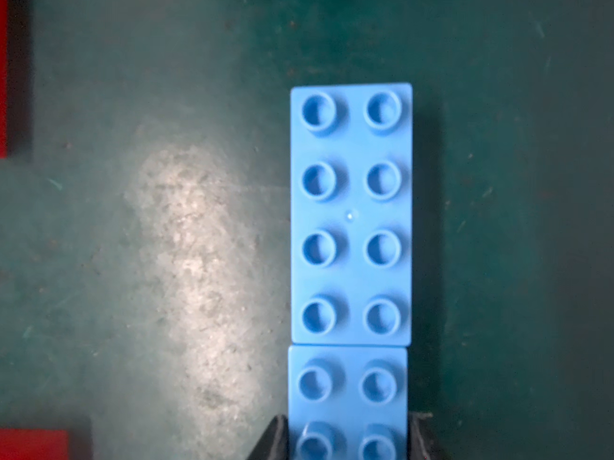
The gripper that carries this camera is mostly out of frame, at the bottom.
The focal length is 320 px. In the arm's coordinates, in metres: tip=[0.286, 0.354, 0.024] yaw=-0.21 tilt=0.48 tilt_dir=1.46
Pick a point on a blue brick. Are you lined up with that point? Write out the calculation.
Blue brick: pixel (352, 124)
Going straight down, the gripper lands at: (336, 437)
Offset right in the picture ≈ 0.005 m
Offset up in the picture ≈ 0.084 m
Picture right, in the arm's axes = (cos(yaw), sin(yaw)) = (cos(-0.21), sin(-0.21)) = (0.978, -0.208)
Picture up, in the arm's axes = (-sin(yaw), cos(yaw)) = (0.208, 0.978)
Move = offset right × picture right + offset up × picture up = 0.005 × (0.978, -0.208) + 0.084 × (0.208, 0.978) = (0.022, 0.081) m
Goal = tip + move = (0.286, 0.354) + (0.022, 0.081) = (0.308, 0.435) m
Length of the move = √(0.022² + 0.081²) = 0.084 m
Lined up (within 0.02 m)? 0.084 ≥ 0.02, so no
